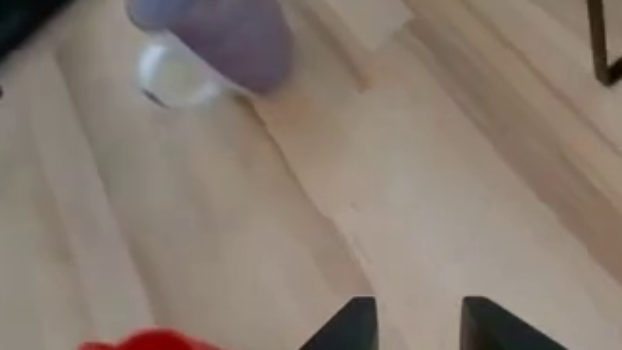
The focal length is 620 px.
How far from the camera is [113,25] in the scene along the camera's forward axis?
2.011 feet

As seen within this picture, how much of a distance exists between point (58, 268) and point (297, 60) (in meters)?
0.249

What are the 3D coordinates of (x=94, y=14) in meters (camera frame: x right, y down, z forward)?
(-0.208, -0.155, 0.634)

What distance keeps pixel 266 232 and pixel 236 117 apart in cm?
10.6

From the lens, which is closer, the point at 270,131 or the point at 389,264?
the point at 389,264

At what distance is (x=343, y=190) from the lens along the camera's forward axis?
1.354 feet

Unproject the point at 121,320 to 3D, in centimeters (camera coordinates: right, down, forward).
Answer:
(-13.4, 10.4, 45.1)

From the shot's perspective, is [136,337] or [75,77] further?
[75,77]

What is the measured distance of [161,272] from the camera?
0.454 m

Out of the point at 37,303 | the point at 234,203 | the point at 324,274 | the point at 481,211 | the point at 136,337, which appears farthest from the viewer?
the point at 37,303

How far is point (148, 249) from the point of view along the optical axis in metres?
0.469

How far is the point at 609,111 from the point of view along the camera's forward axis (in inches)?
13.85

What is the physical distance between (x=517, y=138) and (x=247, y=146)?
197 millimetres

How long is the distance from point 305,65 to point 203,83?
0.304 feet

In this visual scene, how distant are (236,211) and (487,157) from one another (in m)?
0.179

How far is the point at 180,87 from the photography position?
0.531m

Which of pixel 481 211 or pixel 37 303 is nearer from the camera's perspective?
pixel 481 211

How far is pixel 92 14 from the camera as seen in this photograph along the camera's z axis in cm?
63.6

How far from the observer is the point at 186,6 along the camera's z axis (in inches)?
16.26

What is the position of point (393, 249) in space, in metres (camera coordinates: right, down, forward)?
(0.051, 0.046, 0.377)

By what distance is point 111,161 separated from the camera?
0.529 meters

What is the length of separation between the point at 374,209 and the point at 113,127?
26.3 cm

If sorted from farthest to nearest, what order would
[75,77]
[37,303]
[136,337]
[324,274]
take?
[75,77] > [37,303] > [324,274] > [136,337]
